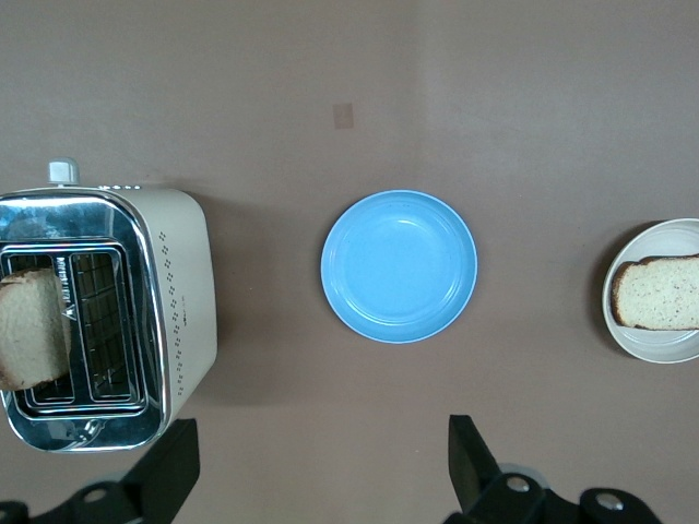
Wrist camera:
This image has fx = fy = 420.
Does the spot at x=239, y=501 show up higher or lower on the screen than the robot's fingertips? Lower.
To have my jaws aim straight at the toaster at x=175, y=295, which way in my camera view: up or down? Up.
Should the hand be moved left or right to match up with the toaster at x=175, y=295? Left.
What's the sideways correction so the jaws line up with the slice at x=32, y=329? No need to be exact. 0.27m left.
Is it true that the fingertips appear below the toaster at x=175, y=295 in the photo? Yes.
